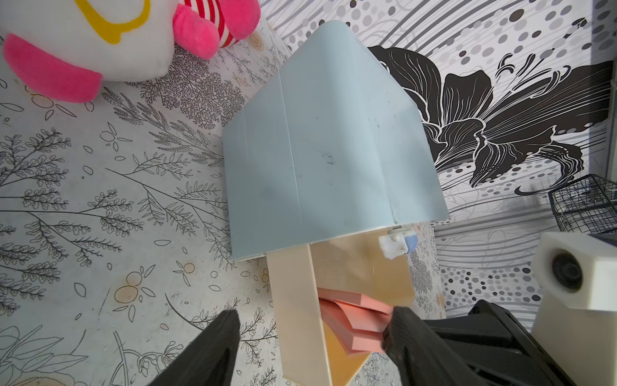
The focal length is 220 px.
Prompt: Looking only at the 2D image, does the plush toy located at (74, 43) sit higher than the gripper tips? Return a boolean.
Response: True

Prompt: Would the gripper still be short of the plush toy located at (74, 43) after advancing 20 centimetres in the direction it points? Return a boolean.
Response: False

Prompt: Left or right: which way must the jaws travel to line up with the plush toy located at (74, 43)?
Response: Left

